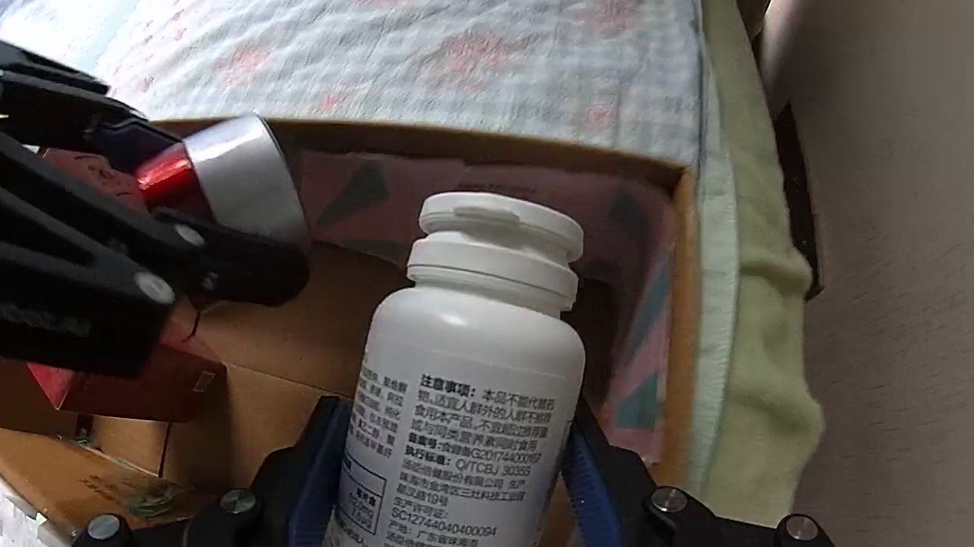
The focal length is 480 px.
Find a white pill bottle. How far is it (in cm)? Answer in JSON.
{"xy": [471, 368], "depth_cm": 8.7}
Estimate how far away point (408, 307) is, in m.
0.095
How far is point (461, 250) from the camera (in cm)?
9.6
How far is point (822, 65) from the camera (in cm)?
34.5
